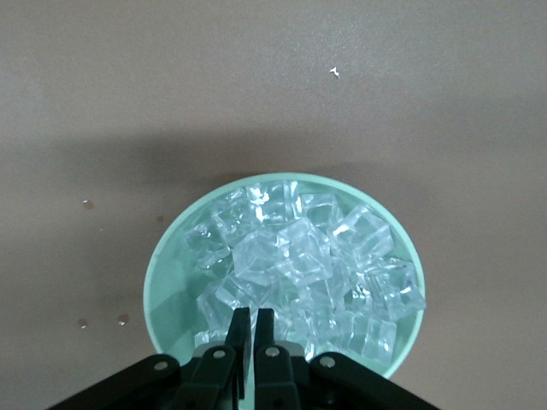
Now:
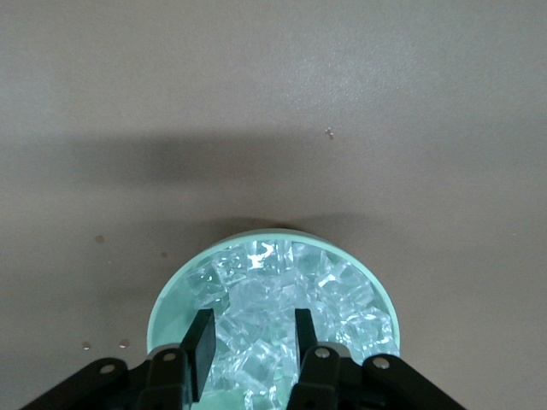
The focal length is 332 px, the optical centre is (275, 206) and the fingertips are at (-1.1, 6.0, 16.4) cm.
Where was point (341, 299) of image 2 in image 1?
[358, 248]
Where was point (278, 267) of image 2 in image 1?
[285, 217]
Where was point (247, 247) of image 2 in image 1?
[249, 194]
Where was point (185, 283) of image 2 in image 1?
[183, 241]
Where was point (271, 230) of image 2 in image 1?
[276, 172]
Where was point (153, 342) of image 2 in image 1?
[151, 308]
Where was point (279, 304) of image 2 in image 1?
[288, 259]
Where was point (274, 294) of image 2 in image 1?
[283, 248]
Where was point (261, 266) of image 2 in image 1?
[266, 216]
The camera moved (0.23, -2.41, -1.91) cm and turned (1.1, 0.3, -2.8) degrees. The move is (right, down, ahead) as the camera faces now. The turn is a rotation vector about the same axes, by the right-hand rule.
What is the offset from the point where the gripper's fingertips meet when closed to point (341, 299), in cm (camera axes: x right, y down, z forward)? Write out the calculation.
In image 1: (358, 248)
Lens distortion: small
Without the rotation = (358, 248) rotated by (-1.1, -0.3, 2.8) degrees = (354, 258)
Parallax in y = 258 - 299 = -41 px
Pixels from centre = 258 - 206 = 52 px
Depth = (focal length · move down - pixels from centre · move ahead) / parallax = (332 · (-2.41) - 52 · (-1.91)) / (-41) = (-800.12 - (-99.32)) / (-41) = -700.8 / (-41) = 17.1 cm
Right of the camera = (x - centre x) · depth / focal length = (341 - 275) · 17.1 / 332 = 3.4 cm
Down from the camera = (y - centre y) · depth / focal length = (299 - 206) · 17.1 / 332 = 4.8 cm
Offset = (right, down, depth) - fingertips = (3.4, 4.8, 17.1) - (-1.1, 6.0, 16.4) = (4.5, -1.2, 0.7) cm
Is that point where the fingertips would close? maybe
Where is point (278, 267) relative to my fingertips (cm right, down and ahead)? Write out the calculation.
In image 1: (285, 217)
Lens distortion: small
Without the rotation = (285, 217) rotated by (-1.1, -0.3, 2.8) degrees = (283, 224)
Parallax in y = 224 - 267 = -43 px
Pixels from centre = 224 - 206 = 18 px
Depth = (focal length · move down - pixels from centre · move ahead) / parallax = (332 · (-2.41) - 18 · (-1.91)) / (-43) = (-800.12 - (-34.38)) / (-43) = -765.74 / (-43) = 17.8 cm
Right of the camera = (x - centre x) · depth / focal length = (278 - 275) · 17.8 / 332 = 0.2 cm
Down from the camera = (y - centre y) · depth / focal length = (267 - 206) · 17.8 / 332 = 3.3 cm
Offset = (right, down, depth) - fingertips = (0.2, 3.3, 17.8) - (-1.1, 6.0, 16.4) = (1.3, -2.7, 1.4) cm
Is that point where the fingertips would close? no
